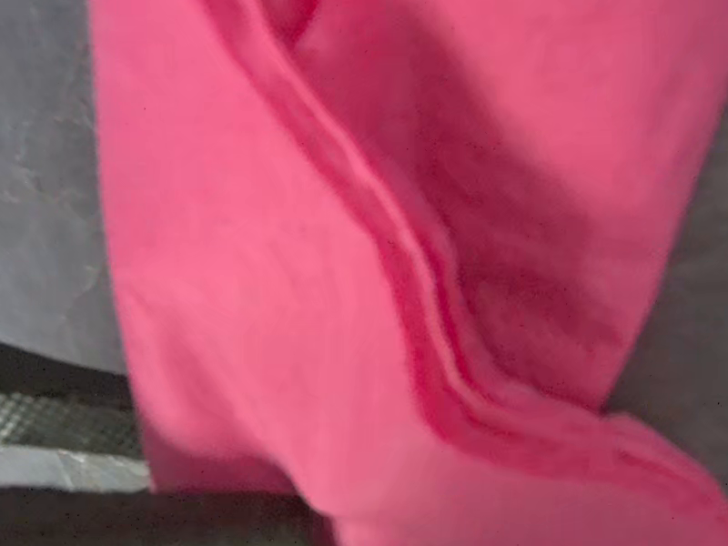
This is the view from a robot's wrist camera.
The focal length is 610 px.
**Question:** Find the distance between point (583, 225) and the camera. (in inches) Roughly is fine.
**Answer:** 2 inches.

**Question:** Estimate, in the real 3D scene, the distance from point (499, 521) to point (156, 475). (in inches) Roughly is fine.
**Answer:** 2 inches.

**Question:** How far back from the lens is point (499, 521) (inches)? Roughly is fine.
**Answer:** 3 inches.

**Question:** What distance separates point (49, 310) from the camera (inches)? Roughly is fine.
**Answer:** 5 inches.

**Question:** Give the 3D distance separating point (49, 310) and point (583, 225). (in inches) Roughly is fine.
**Answer:** 5 inches.

**Question:** Which has the larger depth value, point (460, 389) or point (54, 118)?
**Answer:** Point (54, 118).

**Question:** Point (156, 475) is how far from the camera (inches)? Roughly is fine.
**Answer:** 3 inches.

